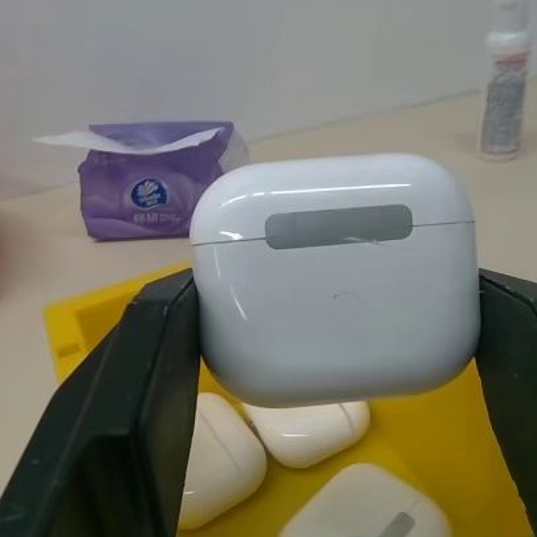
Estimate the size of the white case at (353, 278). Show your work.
Actual size ≈ 4.8 cm
Endpoints: (199, 291), (477, 268)
Size in the image = √((477 - 199)² + (291 - 268)²) = 279 px
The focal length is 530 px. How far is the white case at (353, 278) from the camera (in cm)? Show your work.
Depth = focal length × actual size / size in the image = 530 × 4.8 / 279 = 9.1 cm
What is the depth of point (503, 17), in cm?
43.1
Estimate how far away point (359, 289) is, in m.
0.087
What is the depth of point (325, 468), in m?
0.201
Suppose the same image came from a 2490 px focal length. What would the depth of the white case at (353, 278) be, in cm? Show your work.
Depth = focal length × actual size / size in the image = 2490 × 4.8 / 279 = 42.8 cm
